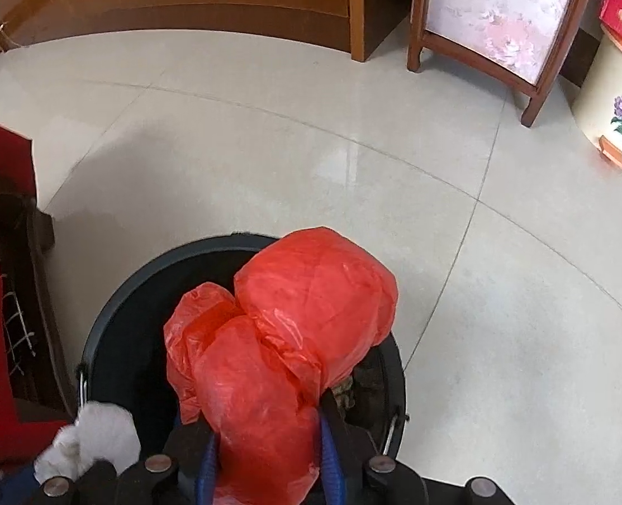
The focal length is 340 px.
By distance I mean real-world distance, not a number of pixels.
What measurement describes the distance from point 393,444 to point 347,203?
0.412 m

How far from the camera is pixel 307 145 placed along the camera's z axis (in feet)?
1.975

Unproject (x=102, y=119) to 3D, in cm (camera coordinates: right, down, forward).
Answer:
(-50.4, -36.2, 70.9)

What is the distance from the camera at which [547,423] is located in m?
0.387

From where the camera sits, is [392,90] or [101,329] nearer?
[101,329]

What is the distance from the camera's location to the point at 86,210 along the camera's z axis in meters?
0.590

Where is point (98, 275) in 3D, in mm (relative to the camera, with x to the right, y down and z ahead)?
(-375, 30, 526)

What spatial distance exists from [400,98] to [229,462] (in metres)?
0.711

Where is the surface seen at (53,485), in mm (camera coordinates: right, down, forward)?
(-58, 51, 47)

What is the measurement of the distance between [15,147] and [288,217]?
1.723ft

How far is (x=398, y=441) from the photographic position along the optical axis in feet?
0.610

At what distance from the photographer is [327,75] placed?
68.5 centimetres

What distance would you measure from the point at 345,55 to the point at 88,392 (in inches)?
31.82

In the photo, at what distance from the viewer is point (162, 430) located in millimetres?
273

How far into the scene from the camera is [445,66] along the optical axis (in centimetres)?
69.2

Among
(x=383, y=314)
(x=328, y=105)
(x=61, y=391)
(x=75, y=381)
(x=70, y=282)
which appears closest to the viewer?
(x=383, y=314)

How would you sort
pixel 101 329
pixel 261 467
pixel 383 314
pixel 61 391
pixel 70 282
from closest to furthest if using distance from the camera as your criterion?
1. pixel 261 467
2. pixel 383 314
3. pixel 101 329
4. pixel 61 391
5. pixel 70 282

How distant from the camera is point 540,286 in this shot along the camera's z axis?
0.474m

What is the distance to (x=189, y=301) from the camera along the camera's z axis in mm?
110

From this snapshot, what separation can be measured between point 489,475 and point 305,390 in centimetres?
46.3

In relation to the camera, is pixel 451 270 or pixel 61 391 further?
pixel 451 270

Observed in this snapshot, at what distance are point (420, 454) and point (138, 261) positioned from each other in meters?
0.534

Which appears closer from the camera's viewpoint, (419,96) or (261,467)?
(261,467)
